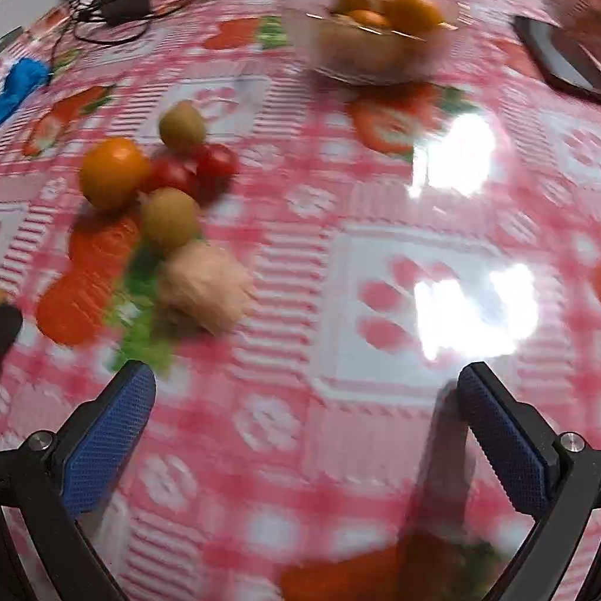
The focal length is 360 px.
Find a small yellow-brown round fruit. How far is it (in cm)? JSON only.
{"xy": [170, 213], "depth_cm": 13.4}
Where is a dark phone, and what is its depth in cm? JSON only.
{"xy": [564, 61], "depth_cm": 22.3}
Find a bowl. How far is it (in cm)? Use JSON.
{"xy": [354, 53], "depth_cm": 18.3}
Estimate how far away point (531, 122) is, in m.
0.187
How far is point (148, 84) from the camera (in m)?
0.235
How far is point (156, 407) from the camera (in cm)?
11.4
